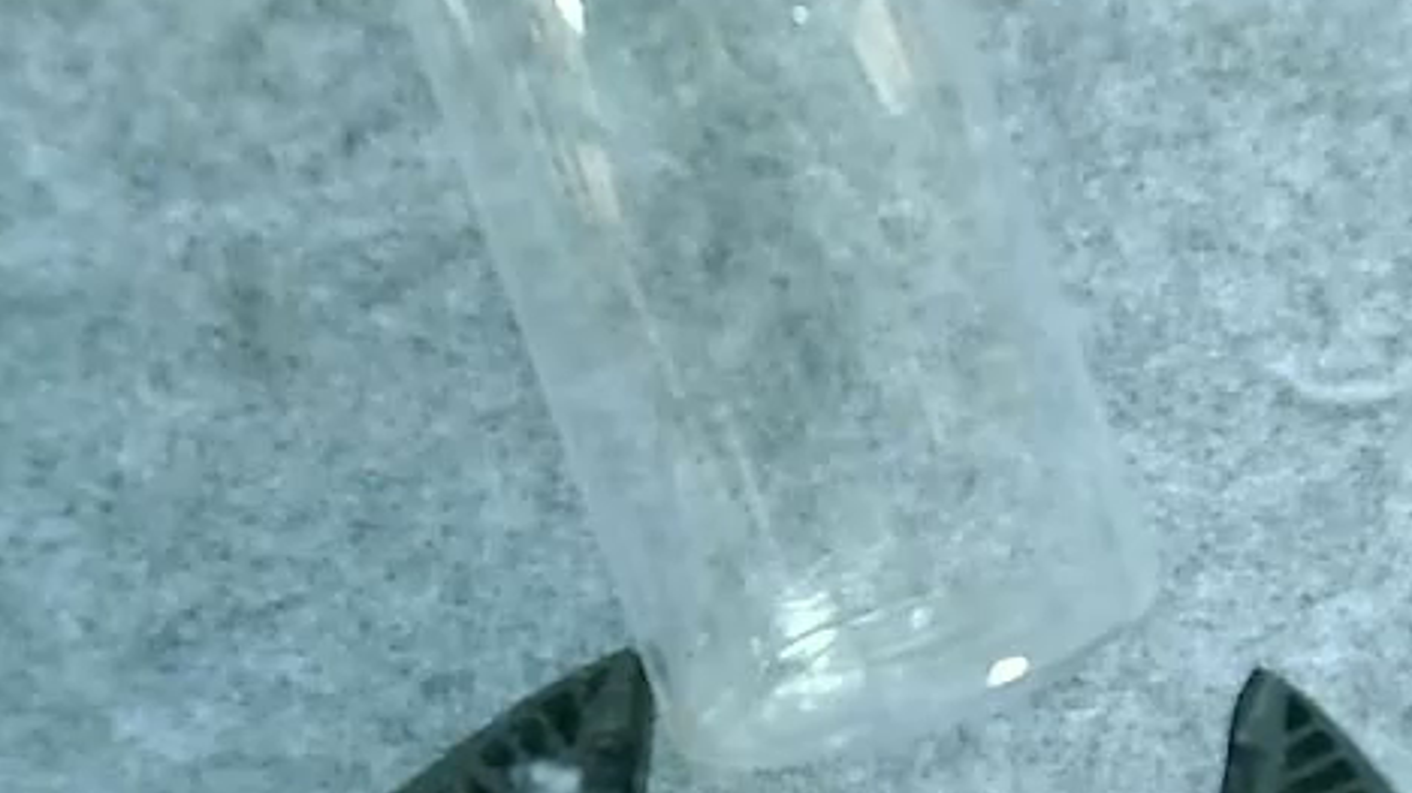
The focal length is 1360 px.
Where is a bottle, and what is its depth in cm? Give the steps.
Location: (680, 1)
Edge pixels: (498, 266), (985, 97)
Size in pixels = √((985 - 498)² + (266 - 97)²) = 515 px
True size ≈ 5.1 cm
Distance = focal length × true size / size in pixels = 1360 × 5.1 / 515 = 13.5 cm
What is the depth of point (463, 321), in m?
0.124
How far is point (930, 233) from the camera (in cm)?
13.4
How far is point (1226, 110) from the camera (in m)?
0.142
